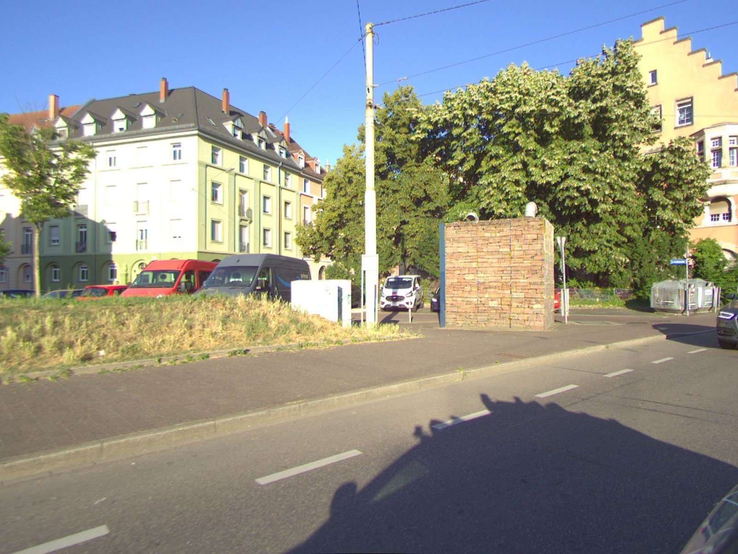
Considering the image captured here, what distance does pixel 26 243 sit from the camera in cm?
4439

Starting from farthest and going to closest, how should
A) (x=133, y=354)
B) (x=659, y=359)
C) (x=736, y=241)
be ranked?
(x=736, y=241) > (x=659, y=359) > (x=133, y=354)

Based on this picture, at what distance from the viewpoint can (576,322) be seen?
17.1 metres

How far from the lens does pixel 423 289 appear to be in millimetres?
29734

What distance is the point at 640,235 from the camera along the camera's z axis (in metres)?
26.7

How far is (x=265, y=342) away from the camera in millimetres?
9043

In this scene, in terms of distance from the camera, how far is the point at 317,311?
11806 mm

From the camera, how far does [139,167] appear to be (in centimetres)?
4037

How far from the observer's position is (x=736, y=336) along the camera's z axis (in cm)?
978

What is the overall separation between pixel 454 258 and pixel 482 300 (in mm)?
1669

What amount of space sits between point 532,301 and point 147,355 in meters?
11.4

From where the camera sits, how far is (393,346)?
375 inches

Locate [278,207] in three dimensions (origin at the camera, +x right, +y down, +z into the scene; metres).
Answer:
(-9.59, -7.14, 48.76)

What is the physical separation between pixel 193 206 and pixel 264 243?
9.67m

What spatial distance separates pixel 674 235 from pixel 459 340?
73.3ft

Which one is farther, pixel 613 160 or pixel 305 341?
pixel 613 160

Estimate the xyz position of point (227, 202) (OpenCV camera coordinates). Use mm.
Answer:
(-12982, -6517, 41840)

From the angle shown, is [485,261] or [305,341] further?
[485,261]

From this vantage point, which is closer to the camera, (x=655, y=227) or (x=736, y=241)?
(x=655, y=227)

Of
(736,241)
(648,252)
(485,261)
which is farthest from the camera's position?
(736,241)

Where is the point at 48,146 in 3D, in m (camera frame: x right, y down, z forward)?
(-8.81, -3.46, 12.57)

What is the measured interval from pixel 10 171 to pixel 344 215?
81.4 ft

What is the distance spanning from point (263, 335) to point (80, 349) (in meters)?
3.28
